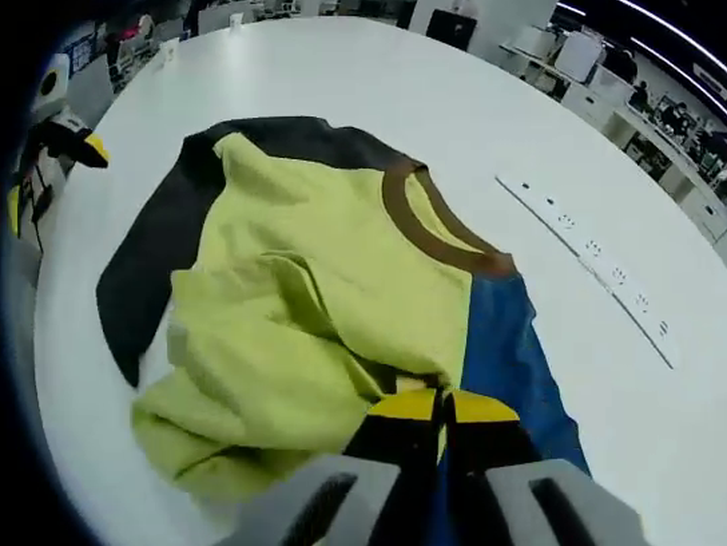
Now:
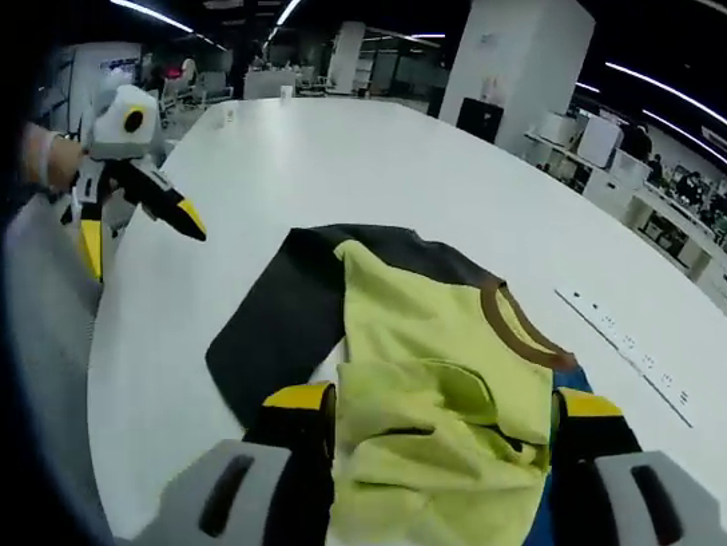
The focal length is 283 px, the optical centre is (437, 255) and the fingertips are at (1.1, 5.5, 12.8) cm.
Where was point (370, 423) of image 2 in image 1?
[178, 341]
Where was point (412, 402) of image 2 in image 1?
[237, 312]
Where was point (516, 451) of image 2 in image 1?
[383, 390]
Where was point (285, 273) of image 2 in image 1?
[177, 188]
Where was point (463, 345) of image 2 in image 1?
[338, 240]
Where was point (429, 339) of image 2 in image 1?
[292, 233]
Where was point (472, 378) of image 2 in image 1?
[298, 270]
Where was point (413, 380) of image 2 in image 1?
[248, 283]
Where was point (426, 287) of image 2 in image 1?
[317, 175]
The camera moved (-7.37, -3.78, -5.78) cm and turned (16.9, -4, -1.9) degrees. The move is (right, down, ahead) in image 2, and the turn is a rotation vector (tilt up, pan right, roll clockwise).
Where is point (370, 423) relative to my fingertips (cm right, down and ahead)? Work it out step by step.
In image 1: (178, 341)
Lens distortion: too large to triangulate
Depth by eye: about 13.6 cm
Right of the camera: about -3.8 cm
Down from the camera: about 9.4 cm
Offset = (right, down, depth) - fingertips = (-3.8, 9.4, 13.6) - (1.1, 5.5, 12.8) = (-4.9, 3.9, 0.8) cm
If I closed now, would that point be between the fingertips? no
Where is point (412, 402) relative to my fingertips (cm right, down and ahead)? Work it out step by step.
In image 1: (237, 312)
Lens distortion: too large to triangulate
Depth by eye: about 15.2 cm
Right of the camera: about -1.5 cm
Down from the camera: about 8.7 cm
Offset = (right, down, depth) - fingertips = (-1.5, 8.7, 15.2) - (1.1, 5.5, 12.8) = (-2.6, 3.2, 2.4) cm
If I closed now, would that point be between the fingertips? no
